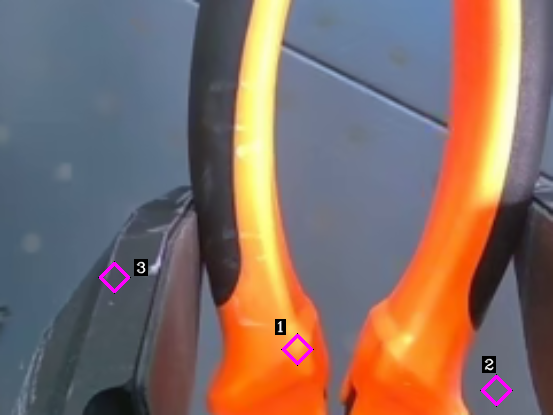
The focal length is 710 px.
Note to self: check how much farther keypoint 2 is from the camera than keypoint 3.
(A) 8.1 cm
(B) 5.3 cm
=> A
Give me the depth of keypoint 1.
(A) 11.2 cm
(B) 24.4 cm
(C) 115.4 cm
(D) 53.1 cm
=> A
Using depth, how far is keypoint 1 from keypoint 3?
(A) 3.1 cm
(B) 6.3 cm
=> A
